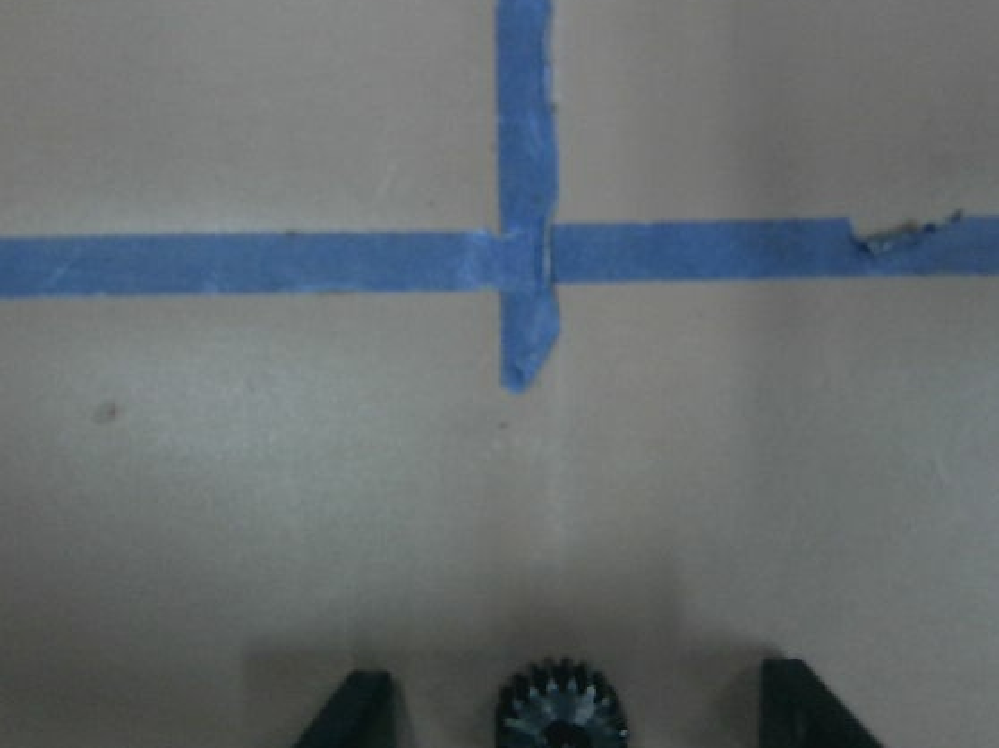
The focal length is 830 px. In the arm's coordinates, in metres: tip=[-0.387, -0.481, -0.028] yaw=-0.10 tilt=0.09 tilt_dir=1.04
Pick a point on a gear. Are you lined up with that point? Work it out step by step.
Gear: pixel (563, 732)
Where the gripper would land: (570, 689)
Offset right in the picture ≈ -0.003 m
Offset up in the picture ≈ 0.001 m
Picture right, in the arm's axes = (cos(yaw), sin(yaw)) = (cos(-0.10), sin(-0.10)) = (0.995, -0.100)
Picture up, in the arm's axes = (-sin(yaw), cos(yaw)) = (0.100, 0.995)
Move = offset right × picture right + offset up × picture up = -0.003 × (0.995, -0.100) + 0.001 × (0.100, 0.995) = (-0.003, 0.001) m
Goal = tip + move = (-0.387, -0.481) + (-0.003, 0.001) = (-0.390, -0.480) m
Length of the move = √((-0.003)² + 0.001²) = 0.003 m
Lined up (within 0.02 m)? 0.003 < 0.02, so yes
